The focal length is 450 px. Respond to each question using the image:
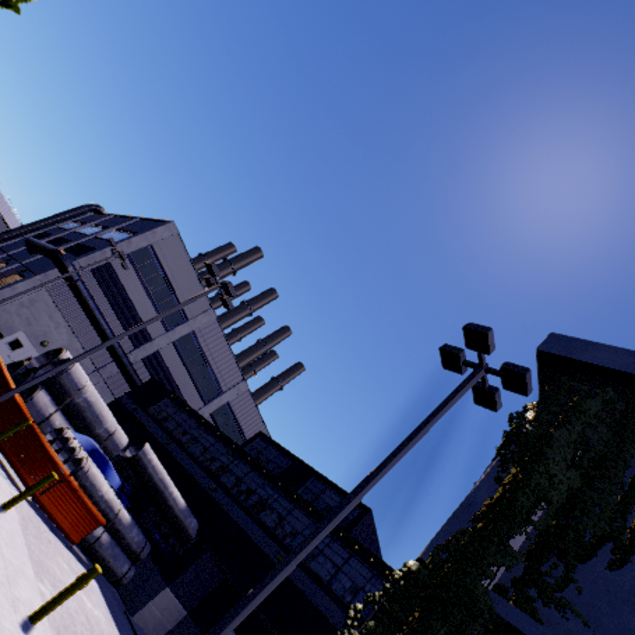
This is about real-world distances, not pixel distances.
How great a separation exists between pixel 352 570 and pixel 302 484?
869 centimetres

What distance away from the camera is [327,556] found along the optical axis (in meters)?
18.2

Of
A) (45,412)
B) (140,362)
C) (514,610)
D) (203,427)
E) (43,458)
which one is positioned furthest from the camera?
(140,362)

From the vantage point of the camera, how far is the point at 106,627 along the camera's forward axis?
1418 cm

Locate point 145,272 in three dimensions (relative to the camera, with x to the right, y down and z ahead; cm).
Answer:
(-1328, -356, 3694)

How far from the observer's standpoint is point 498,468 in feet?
25.5

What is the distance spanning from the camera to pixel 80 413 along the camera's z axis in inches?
945

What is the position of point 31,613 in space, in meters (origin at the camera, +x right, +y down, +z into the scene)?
(-5.15, 5.40, 8.81)

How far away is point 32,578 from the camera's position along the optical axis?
10222mm

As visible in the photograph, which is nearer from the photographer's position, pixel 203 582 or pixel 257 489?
pixel 203 582

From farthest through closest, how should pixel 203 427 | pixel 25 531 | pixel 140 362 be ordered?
pixel 140 362 → pixel 203 427 → pixel 25 531

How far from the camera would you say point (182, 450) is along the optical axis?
26838 millimetres

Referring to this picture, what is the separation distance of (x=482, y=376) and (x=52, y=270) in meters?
31.7

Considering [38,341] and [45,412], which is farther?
[38,341]

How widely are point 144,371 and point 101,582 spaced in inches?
862

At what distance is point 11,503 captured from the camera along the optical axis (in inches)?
461

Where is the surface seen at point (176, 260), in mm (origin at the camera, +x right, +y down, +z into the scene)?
(-11283, -4728, 38068)

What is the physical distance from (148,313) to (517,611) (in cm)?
3587

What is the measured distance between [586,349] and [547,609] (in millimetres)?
5015

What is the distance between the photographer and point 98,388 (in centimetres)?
3648

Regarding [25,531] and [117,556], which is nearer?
[25,531]

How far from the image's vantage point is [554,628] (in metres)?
5.87

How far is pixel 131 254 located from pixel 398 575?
34263 mm
